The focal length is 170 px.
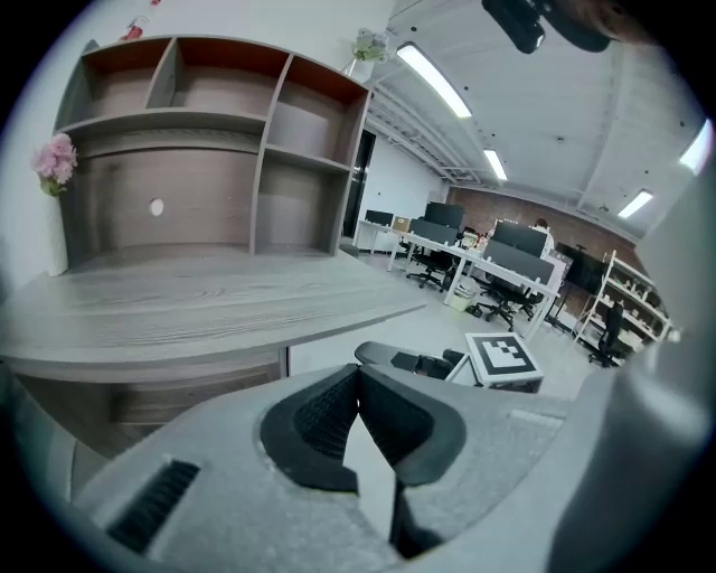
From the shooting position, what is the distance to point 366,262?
337.5cm

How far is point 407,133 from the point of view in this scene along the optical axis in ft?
9.485

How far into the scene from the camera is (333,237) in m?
0.548

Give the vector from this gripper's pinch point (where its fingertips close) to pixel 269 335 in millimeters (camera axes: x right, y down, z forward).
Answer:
(-112, 8, 67)

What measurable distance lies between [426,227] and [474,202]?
11.096 ft

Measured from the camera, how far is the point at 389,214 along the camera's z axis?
298.8 cm

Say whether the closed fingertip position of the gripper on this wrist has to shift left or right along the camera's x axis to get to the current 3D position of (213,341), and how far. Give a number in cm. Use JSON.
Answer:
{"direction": "left", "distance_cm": 16.4}

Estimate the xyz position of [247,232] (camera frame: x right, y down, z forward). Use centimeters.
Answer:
(-35.1, -15.8, 46.7)

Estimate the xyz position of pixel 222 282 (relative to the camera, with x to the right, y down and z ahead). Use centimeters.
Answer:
(-23.8, 0.1, 24.7)

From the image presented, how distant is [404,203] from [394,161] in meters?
1.081

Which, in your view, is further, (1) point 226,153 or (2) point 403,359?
(1) point 226,153

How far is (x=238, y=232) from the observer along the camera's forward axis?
451 millimetres

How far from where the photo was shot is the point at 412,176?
12.743ft

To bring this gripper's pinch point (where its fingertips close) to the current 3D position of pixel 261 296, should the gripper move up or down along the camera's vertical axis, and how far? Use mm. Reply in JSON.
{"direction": "up", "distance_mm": 31}

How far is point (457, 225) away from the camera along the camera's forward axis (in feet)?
6.869

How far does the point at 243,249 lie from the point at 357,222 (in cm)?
353.5

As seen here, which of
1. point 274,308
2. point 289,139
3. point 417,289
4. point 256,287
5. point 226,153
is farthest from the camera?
point 417,289

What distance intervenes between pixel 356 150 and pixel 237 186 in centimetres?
36.9

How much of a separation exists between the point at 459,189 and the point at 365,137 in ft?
11.167

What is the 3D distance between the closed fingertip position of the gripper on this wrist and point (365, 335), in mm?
1261

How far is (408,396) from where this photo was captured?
0.067m

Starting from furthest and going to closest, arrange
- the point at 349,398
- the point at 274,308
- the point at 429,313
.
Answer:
the point at 429,313, the point at 274,308, the point at 349,398

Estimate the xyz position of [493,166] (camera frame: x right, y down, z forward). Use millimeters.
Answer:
(2693, -2313, 2422)

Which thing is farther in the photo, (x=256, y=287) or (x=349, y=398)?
(x=256, y=287)

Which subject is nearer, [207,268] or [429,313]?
[207,268]

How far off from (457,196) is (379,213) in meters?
3.326

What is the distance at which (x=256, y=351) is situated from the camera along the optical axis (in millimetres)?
159
